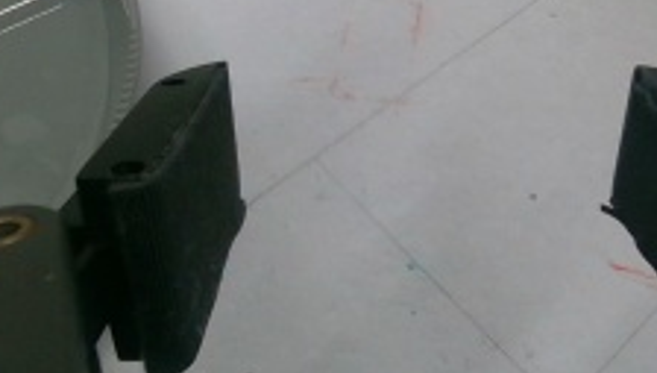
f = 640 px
<question>Which is closest to the camera between the surface at x=403, y=151 and the surface at x=162, y=195?</question>
<answer>the surface at x=162, y=195</answer>
<question>When you look at this picture and think about how far things are from the camera, which would you say is nearer, the surface at x=529, y=239 or the surface at x=379, y=98?</question>
<answer>the surface at x=529, y=239</answer>
<question>Which one is more in the foreground, the surface at x=121, y=180 or the surface at x=526, y=177?</question>
<answer>the surface at x=121, y=180</answer>
